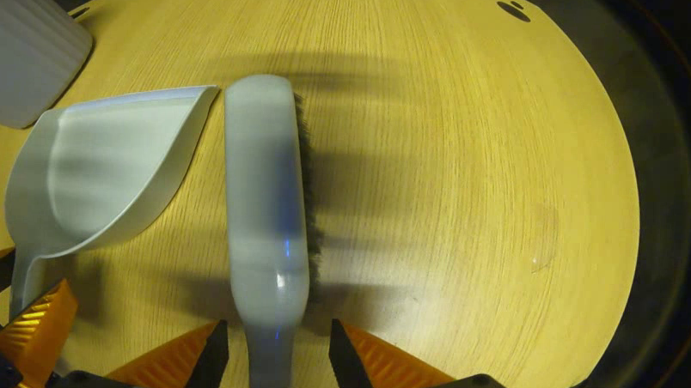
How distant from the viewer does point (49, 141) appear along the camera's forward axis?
14.6cm

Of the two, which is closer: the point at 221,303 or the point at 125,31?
the point at 221,303

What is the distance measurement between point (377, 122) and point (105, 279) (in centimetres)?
23.6

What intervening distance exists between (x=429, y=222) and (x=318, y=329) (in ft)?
0.314

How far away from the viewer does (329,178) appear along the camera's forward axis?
0.532ft

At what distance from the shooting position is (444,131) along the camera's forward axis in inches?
6.81

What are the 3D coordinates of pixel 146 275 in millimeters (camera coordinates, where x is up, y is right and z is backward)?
(-62, -131, -142)

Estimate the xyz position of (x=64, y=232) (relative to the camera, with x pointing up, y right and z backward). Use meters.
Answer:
(-0.031, -0.229, -0.137)

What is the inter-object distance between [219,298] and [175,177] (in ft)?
0.300

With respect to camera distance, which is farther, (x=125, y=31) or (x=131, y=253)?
(x=125, y=31)

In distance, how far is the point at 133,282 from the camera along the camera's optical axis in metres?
0.140

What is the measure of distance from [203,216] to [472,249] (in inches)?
6.68

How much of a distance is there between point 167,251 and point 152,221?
0.025 metres

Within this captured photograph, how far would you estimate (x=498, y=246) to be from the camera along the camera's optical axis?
15.8 cm

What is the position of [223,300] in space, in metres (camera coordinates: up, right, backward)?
(-0.073, -0.072, -0.143)

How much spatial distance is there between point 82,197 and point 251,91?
174mm

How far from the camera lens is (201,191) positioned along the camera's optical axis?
15.7 cm

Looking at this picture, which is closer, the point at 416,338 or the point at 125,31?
the point at 416,338

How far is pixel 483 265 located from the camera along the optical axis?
0.506 feet

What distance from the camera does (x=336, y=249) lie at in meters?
0.153

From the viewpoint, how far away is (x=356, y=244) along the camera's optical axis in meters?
0.154
